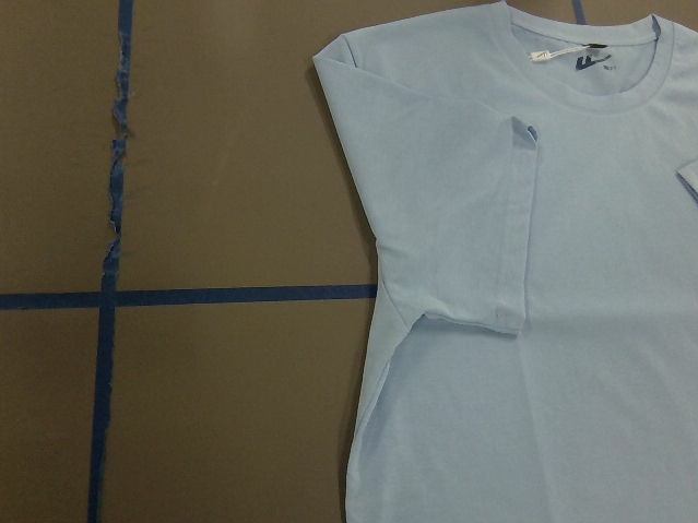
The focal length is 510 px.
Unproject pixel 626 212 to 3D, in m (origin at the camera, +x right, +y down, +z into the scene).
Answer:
(0.230, -0.041, 0.420)

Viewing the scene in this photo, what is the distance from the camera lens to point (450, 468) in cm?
33.5

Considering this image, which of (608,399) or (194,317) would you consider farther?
(608,399)

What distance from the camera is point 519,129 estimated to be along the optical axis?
42.5cm

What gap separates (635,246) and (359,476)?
28.5cm

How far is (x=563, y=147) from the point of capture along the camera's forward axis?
42.8 centimetres

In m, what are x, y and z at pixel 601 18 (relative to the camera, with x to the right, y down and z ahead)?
(0.241, -0.233, 0.485)

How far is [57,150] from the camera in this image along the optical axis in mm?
343

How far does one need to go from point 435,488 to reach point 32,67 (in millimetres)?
400

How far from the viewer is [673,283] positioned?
0.409 metres

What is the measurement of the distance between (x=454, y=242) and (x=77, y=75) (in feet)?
0.977

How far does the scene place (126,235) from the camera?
33.7 cm

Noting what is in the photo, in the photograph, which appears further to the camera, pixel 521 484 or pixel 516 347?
pixel 516 347

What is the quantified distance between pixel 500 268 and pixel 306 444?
18.9cm

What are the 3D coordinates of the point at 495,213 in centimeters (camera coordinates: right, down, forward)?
(11.4, -3.7, 39.5)

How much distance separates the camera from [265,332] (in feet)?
1.104

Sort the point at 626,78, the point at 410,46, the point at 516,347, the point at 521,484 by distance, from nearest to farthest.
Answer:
the point at 521,484 → the point at 516,347 → the point at 410,46 → the point at 626,78

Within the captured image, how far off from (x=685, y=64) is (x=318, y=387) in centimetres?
46.6

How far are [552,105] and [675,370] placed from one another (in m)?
0.238

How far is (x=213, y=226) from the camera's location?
1.149 ft

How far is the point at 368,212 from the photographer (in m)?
0.374

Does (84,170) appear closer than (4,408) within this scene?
No

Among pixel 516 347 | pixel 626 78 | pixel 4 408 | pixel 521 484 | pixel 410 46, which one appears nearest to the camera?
pixel 4 408
